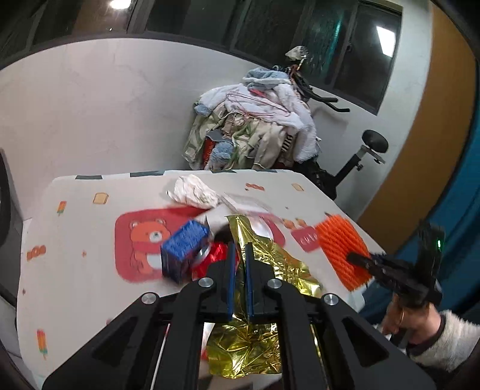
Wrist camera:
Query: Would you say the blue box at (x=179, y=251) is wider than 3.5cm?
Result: Yes.
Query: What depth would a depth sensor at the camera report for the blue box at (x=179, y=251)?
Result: Approximately 24.7cm.
